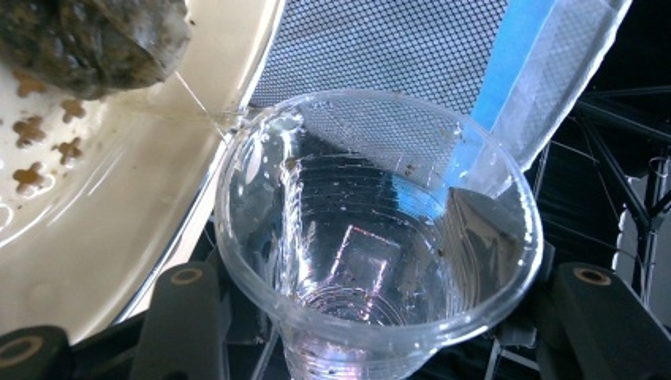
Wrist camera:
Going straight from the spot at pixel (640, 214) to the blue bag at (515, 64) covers 371 cm.
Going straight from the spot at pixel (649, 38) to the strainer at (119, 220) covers 318 cm.
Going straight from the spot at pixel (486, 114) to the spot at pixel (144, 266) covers 18 cm.
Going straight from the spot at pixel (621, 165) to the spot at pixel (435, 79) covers 384 cm.
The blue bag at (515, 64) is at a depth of 18 cm.
